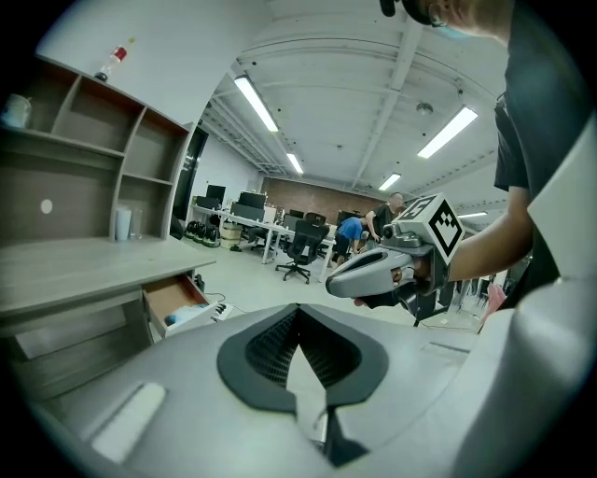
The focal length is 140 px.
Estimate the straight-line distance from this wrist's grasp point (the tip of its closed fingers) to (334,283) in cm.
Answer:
6.1

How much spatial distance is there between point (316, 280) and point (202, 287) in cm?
189.6

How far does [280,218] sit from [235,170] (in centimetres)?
279.2

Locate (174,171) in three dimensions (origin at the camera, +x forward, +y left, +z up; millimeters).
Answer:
(516, 604, 316)

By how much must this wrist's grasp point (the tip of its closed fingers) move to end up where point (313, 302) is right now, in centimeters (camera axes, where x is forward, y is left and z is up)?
(159.8, -18.8, -81.3)

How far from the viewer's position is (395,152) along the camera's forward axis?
2.370m

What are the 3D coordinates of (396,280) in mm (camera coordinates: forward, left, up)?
(139, -113, -52)

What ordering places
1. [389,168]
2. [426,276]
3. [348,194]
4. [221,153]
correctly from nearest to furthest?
[426,276] → [389,168] → [221,153] → [348,194]

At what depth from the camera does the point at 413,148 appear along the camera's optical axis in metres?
2.008

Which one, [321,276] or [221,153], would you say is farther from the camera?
[221,153]

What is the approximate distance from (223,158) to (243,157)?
882mm

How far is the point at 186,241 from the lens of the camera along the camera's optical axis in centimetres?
251.8

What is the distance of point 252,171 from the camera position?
15.812 ft

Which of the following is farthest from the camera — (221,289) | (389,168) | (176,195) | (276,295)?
(389,168)

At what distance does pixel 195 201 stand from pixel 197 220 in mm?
550

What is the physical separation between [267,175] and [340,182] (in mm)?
2731

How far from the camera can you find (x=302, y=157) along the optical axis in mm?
3898

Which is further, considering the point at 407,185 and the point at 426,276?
the point at 407,185

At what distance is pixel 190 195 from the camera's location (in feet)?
9.838

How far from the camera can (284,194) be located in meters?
4.967

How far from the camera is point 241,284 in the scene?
1.725 meters

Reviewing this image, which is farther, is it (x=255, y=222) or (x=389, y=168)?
(x=389, y=168)

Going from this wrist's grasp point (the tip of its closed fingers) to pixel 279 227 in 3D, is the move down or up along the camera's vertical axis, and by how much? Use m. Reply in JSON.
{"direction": "up", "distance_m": 0.214}

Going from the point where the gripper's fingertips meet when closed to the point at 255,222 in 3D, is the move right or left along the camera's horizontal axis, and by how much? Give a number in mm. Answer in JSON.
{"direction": "left", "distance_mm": 835}

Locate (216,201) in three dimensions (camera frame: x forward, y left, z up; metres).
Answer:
(2.855, 1.842, 0.786)

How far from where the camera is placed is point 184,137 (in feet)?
1.628

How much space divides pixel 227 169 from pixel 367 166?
410.0 centimetres
